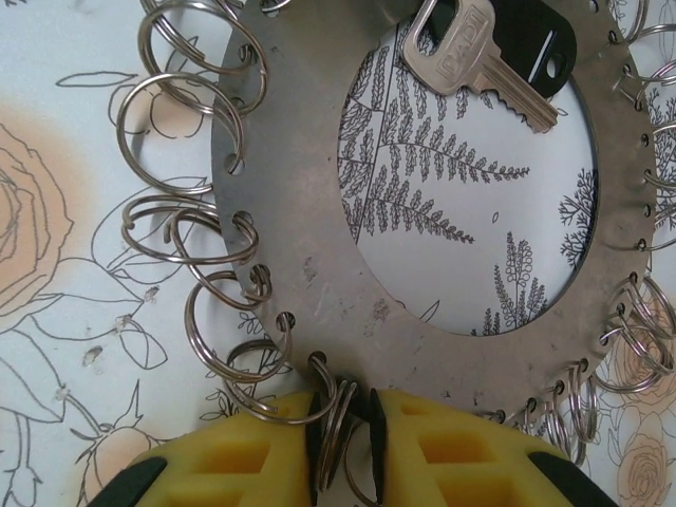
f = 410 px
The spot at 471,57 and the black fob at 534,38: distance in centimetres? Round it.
Around 2cm.
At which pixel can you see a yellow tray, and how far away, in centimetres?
The camera can't see the yellow tray from here.
